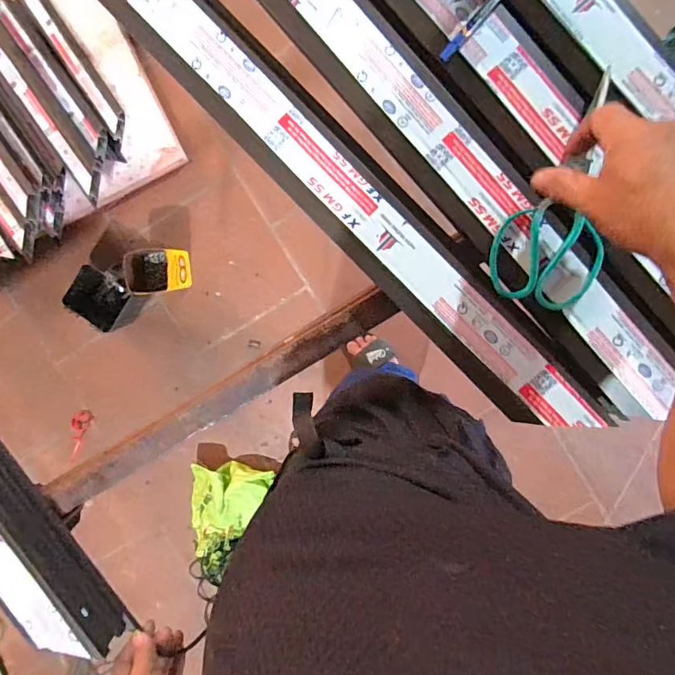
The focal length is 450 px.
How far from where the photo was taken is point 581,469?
1312 millimetres

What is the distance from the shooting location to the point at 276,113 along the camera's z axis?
416 mm

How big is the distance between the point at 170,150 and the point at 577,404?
120.5 cm

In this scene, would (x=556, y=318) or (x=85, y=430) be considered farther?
(x=85, y=430)

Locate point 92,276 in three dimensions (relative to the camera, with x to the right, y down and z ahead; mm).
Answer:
(-679, -173, 1222)

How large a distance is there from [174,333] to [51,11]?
3.016 ft

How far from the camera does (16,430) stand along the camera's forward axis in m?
1.47

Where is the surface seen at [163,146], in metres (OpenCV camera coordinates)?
(-0.488, -0.538, 1.213)

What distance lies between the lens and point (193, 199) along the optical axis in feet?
4.24

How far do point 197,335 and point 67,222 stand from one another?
0.49 meters

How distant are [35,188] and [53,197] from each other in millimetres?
58

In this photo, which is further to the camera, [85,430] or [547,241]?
[85,430]

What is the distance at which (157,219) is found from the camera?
1300mm

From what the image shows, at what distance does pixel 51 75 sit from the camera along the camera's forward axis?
1.09 metres

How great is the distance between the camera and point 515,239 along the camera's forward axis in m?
0.42

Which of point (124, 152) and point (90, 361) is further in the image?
point (90, 361)

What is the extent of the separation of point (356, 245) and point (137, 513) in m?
1.38

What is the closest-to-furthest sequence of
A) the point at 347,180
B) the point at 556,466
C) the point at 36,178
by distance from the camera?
the point at 347,180, the point at 36,178, the point at 556,466

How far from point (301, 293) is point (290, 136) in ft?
2.95

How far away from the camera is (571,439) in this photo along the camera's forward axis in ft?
4.31

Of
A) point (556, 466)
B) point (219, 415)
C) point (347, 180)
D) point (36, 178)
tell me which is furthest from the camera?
point (556, 466)

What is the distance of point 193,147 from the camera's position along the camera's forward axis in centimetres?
124.1

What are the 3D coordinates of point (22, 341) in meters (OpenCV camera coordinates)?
(-0.997, 0.008, 1.411)
